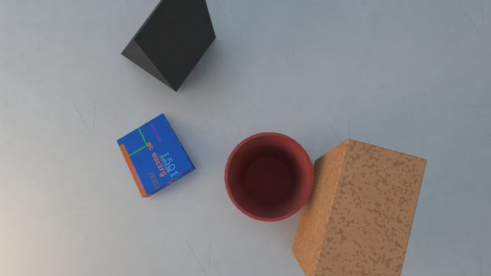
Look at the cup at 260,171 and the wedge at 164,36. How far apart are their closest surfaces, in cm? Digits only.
11
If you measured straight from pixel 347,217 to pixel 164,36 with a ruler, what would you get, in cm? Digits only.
22
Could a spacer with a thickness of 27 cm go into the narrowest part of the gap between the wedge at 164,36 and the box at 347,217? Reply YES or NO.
NO
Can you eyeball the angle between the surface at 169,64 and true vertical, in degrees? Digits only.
0
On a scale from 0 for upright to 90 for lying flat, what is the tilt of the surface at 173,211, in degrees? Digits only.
90
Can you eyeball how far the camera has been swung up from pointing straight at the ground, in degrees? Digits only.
8
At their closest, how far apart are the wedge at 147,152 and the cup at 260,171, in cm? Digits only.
5
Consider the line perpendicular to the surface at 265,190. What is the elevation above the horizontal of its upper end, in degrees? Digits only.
90
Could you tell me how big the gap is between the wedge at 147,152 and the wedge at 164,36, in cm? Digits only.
3
